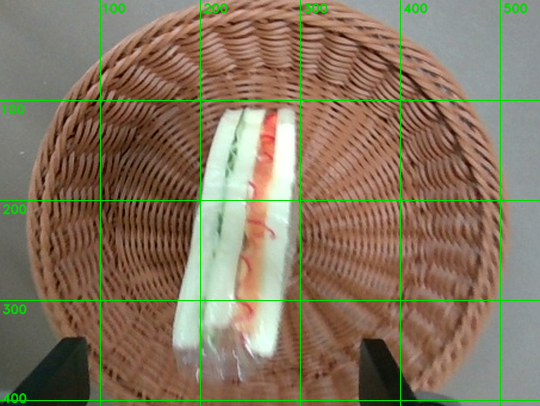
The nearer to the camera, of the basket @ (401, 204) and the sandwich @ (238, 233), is the sandwich.
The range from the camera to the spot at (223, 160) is twenty-seven centimetres.
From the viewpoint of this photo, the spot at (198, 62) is twenty-eight centimetres away.
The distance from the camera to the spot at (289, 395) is thirty-three centimetres.
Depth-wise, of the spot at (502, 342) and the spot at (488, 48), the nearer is the spot at (488, 48).
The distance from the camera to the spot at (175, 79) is twenty-nine centimetres.
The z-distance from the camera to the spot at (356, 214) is thirty-two centimetres.
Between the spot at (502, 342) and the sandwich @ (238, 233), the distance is twenty-four centimetres.
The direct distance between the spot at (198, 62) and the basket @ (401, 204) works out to sixteen centimetres.
